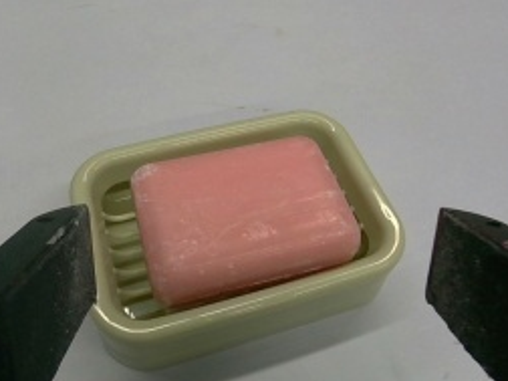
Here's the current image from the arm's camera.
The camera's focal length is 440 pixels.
Roughly how long would you say the pink soap bar is? No need to be exact.
=> 7 centimetres
Is the pink soap bar more than 10 centimetres in width?
=> nope
Can you tell how far the soap dish is from the camera? No need to be exact.
=> 15 centimetres
